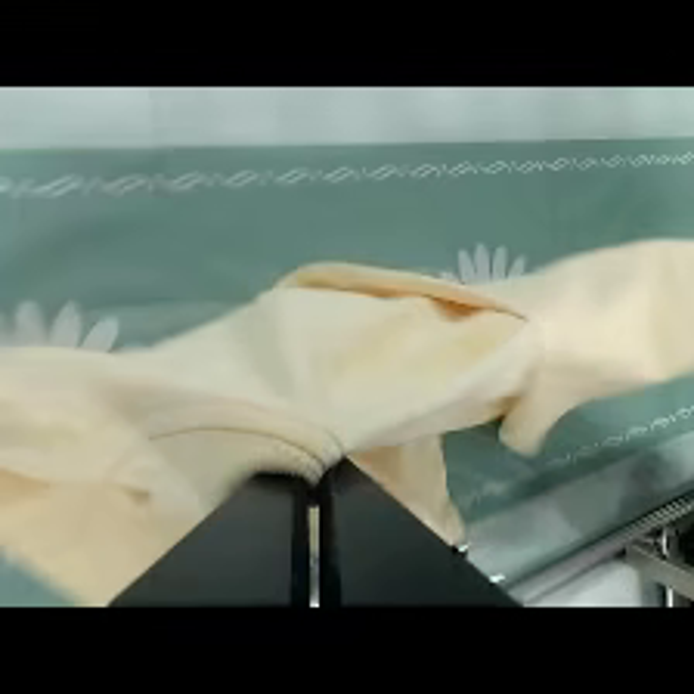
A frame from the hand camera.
- Which is the closer of the two, point (435, 147) or point (661, 159)?
= point (435, 147)
- For this image, is the camera closer to point (670, 500) or not, when compared with point (218, 264)? (yes/no)
= no
- Is point (432, 246) or point (639, 404) the nearer one?
= point (432, 246)
